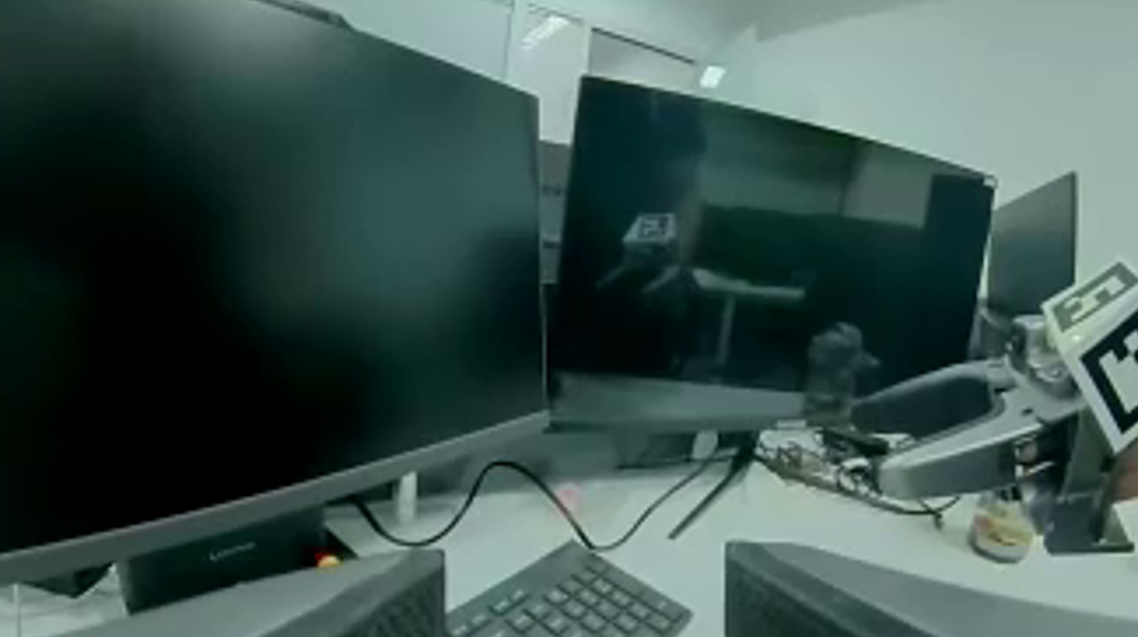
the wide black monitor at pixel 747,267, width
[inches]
I'd say 14.1 inches.
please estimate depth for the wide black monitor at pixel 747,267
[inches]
I'd say 22.5 inches.
